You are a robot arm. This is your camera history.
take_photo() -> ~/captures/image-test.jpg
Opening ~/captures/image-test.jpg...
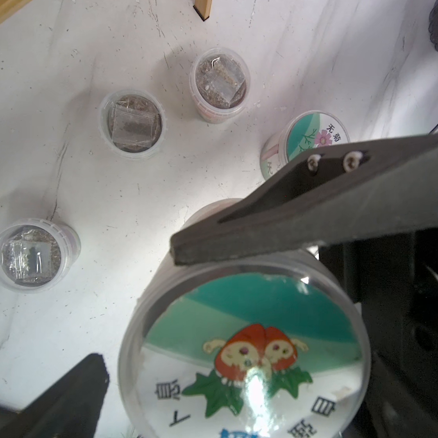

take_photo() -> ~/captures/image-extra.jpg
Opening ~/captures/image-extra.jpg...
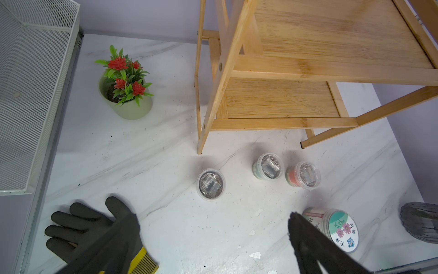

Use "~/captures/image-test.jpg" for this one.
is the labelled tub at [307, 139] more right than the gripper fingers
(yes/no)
Yes
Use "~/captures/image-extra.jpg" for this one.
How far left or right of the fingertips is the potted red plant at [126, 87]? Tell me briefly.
Roughly 186 mm left.
